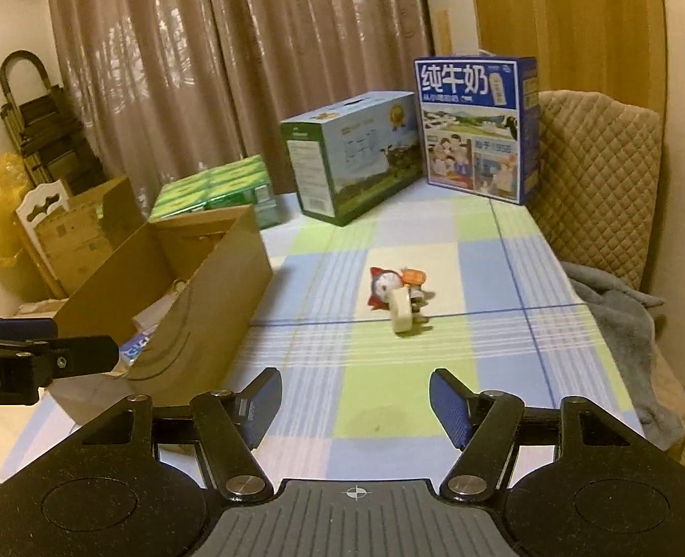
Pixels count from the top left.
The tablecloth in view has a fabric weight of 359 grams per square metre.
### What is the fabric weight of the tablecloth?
359 grams per square metre

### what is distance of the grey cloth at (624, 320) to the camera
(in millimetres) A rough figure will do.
633 millimeters

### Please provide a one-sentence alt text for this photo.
A gripper reaches over a table with a checked tablecloth, on which several boxes surround a small group of objects.

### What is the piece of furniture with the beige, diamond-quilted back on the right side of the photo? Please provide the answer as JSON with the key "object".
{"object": "chair"}

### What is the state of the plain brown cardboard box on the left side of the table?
The plain brown cardboard box is open at the top and has items inside.

